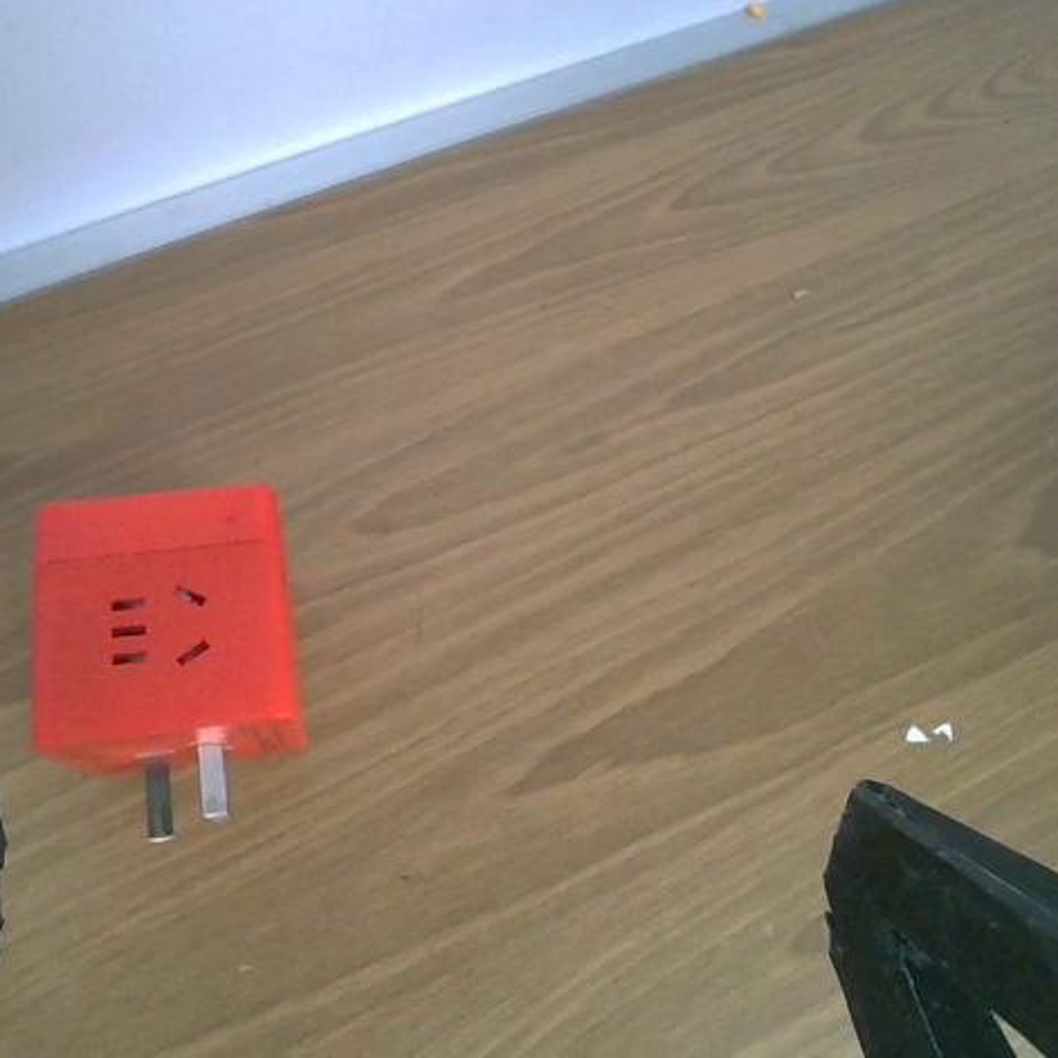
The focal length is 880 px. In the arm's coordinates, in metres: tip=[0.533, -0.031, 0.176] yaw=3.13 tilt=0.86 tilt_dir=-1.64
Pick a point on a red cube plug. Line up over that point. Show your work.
Red cube plug: pixel (165, 627)
Where the gripper would land: (374, 884)
Gap right in the image ≈ -0.049 m
Gap up in the image ≈ 0.053 m
Image right, in the arm's axes = (cos(yaw), sin(yaw)) = (cos(3.13), sin(3.13)) = (-1.000, 0.012)
Image up, in the arm's axes = (-sin(yaw), cos(yaw)) = (-0.012, -1.000)
Move = gap right · image right + gap up · image up = -0.049 · (-1.000, 0.012) + 0.053 · (-0.012, -1.000) = (0.048, -0.054) m
Target = tip + move = (0.533, -0.031) + (0.048, -0.054) = (0.581, -0.085) m
Length of the move = √(0.048² + (-0.054)²) = 0.072 m
Already lined up (within 0.02 m)? 0.072 ≥ 0.02, so no
